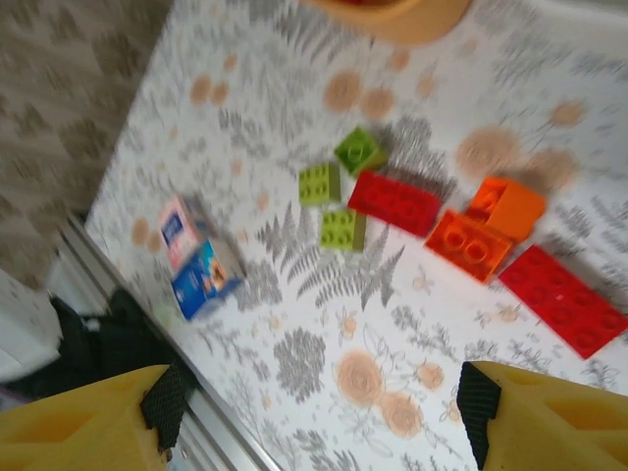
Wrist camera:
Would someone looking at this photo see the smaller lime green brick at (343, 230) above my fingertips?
Yes.

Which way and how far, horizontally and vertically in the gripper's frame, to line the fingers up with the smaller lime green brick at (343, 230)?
To center the smaller lime green brick at (343, 230) on the tool axis, the gripper moves 0.022 m right and 0.055 m down.

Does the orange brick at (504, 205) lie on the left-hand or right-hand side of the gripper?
Going by the photo, right.

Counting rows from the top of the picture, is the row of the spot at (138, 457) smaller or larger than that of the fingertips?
The row number is larger for the spot at (138, 457).

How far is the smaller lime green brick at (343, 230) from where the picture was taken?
The camera is 0.308 m from the smaller lime green brick at (343, 230).

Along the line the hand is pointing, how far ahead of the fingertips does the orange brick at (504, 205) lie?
Something like 0.150 m.

